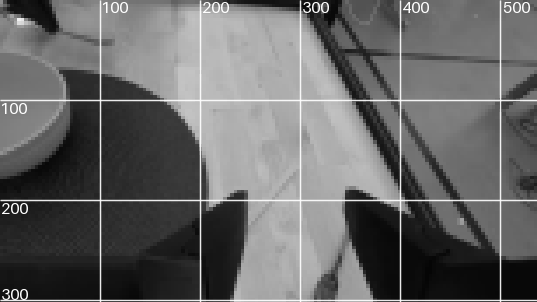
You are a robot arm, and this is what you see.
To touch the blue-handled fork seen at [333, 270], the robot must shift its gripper 6 cm right, 18 cm down and 14 cm forward.
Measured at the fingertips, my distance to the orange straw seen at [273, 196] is 24 cm.
